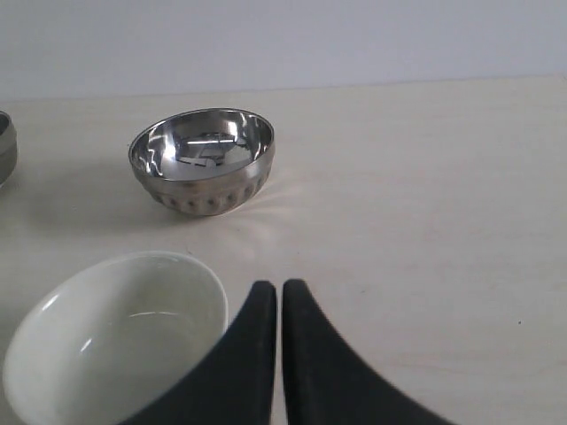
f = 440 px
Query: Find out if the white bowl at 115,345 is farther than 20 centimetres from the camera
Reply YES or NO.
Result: YES
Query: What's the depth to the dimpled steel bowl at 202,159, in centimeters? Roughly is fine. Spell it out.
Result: forty-four centimetres
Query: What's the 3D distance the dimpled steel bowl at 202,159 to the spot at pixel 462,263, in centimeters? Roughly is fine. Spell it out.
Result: twenty-six centimetres
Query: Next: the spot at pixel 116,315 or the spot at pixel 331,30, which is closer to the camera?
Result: the spot at pixel 116,315
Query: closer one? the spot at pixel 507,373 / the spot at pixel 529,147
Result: the spot at pixel 507,373
